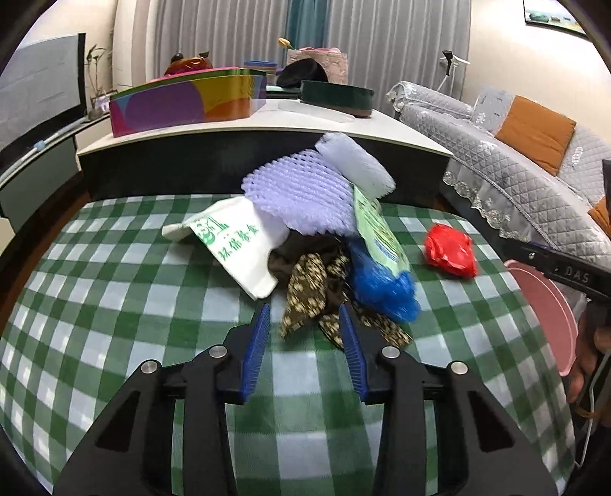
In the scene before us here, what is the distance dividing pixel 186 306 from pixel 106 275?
0.114 meters

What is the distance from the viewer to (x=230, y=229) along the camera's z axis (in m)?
0.188

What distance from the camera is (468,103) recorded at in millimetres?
1499

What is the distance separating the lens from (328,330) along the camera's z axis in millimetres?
169

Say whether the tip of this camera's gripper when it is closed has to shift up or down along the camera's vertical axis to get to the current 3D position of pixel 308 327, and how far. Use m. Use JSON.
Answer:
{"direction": "down", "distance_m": 0.026}

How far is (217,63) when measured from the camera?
143.3 centimetres

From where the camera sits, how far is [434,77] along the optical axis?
1526 millimetres

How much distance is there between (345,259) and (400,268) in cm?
6.4

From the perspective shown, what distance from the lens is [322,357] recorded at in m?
0.157

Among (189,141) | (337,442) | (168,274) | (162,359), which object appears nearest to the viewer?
(337,442)

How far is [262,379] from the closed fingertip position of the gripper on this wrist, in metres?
0.062

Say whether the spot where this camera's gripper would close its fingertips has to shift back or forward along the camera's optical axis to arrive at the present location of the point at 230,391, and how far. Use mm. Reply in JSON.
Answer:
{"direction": "back", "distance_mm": 70}

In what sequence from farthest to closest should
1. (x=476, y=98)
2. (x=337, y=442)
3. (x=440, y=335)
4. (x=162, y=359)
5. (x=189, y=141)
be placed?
(x=476, y=98), (x=189, y=141), (x=440, y=335), (x=162, y=359), (x=337, y=442)

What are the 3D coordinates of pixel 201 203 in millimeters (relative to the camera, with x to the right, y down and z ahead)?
(-138, -60, 287)

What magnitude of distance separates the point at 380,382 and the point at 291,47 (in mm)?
910

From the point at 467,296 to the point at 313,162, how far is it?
22.1cm

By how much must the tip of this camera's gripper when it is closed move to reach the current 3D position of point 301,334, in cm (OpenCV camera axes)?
(-0.3, 3.0, 4.0)

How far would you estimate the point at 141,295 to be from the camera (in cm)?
17.5

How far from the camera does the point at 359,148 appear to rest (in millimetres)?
223

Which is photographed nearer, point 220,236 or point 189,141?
point 220,236

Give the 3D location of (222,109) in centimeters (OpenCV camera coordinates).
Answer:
(-11.0, -18.4, 25.8)

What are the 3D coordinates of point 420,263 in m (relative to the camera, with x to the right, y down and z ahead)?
(0.128, 0.017, 0.240)

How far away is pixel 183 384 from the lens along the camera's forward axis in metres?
0.061

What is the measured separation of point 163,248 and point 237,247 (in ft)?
0.357

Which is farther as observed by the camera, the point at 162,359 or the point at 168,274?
the point at 168,274

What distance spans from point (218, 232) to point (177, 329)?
0.283 feet

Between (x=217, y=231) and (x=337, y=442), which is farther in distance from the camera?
(x=217, y=231)
